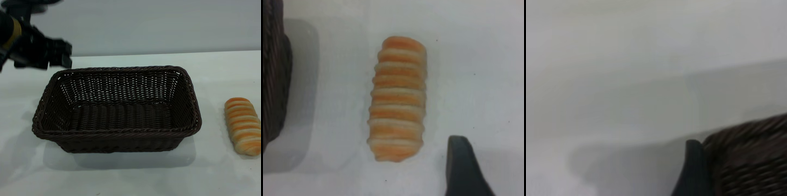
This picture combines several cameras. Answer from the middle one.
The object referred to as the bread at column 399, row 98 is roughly 14.2 centimeters long.
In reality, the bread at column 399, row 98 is 6.1 centimeters wide.
